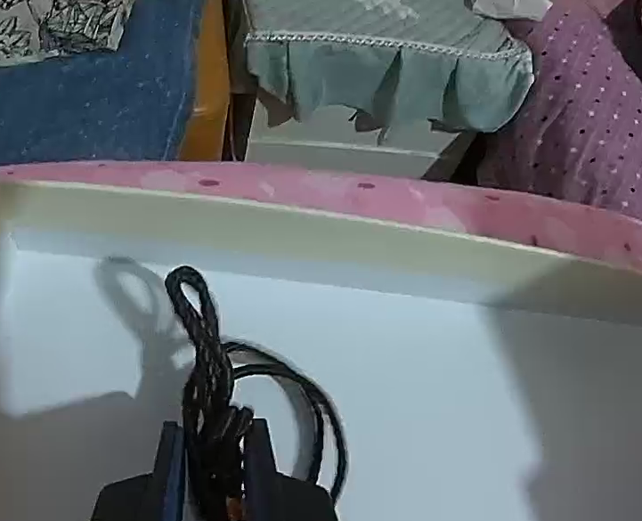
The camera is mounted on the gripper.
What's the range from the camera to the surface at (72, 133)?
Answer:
0.512 metres
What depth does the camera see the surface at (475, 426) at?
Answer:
0.157 metres
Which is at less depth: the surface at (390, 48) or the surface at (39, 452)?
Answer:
The surface at (39, 452)
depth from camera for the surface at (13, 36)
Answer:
0.518 metres
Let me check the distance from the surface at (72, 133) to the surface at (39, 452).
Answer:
0.468 metres
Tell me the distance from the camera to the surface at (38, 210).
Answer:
0.128 metres
